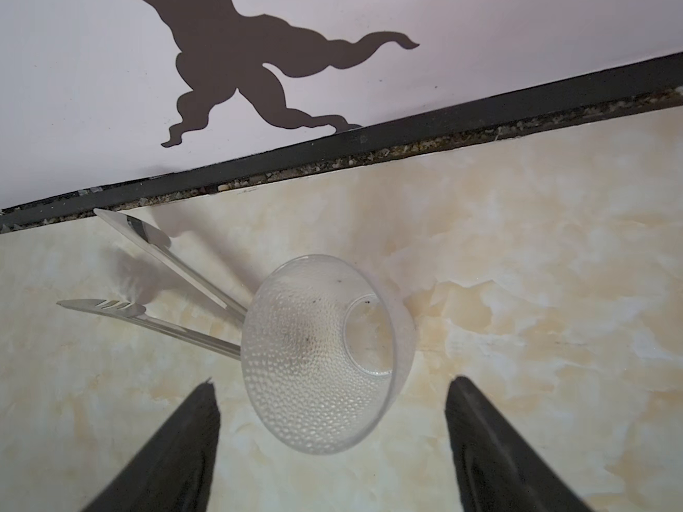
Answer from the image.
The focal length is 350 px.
Right now, the frosted tumbler is 158 mm from the gripper tips.
